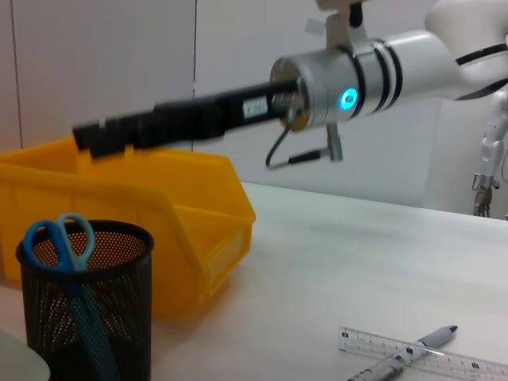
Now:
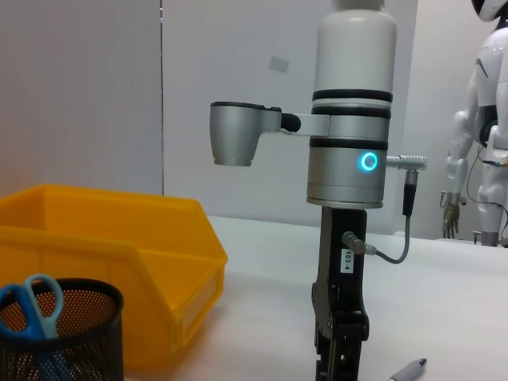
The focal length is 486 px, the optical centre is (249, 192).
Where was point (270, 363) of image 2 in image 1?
[295, 320]
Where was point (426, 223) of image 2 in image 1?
[456, 205]
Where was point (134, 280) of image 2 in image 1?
[164, 227]
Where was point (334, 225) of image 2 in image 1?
moved
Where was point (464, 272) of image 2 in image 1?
[498, 246]
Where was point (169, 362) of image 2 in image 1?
[195, 313]
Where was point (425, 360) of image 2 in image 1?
[455, 327]
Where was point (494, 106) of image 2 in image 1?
out of view
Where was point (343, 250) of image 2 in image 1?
moved
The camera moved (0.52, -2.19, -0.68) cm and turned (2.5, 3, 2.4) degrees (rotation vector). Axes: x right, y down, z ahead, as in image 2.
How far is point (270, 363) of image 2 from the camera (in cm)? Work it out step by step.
In image 1: (295, 320)
Lens distortion: small
Without the rotation = (295, 320) rotated by (-2.5, -3, -2.4) degrees = (276, 341)
Parallax in y = 341 - 363 = -22 px
Pixels from centre = 341 - 192 = 149 px
Depth = (focal length * move down - pixels from centre * move ahead) / parallax = (486 * (-2.19) - 149 * (-0.68)) / (-22) = (-1064.34 - (-101.32)) / (-22) = -963.02 / (-22) = 43.8 cm
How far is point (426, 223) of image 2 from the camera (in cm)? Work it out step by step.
In image 1: (456, 205)
Lens distortion: small
Without the rotation = (456, 205) rotated by (-2.5, -3, -2.4) degrees = (428, 218)
Parallax in y = 218 - 223 = -5 px, too small to triangulate
Depth ~ 254.8 cm
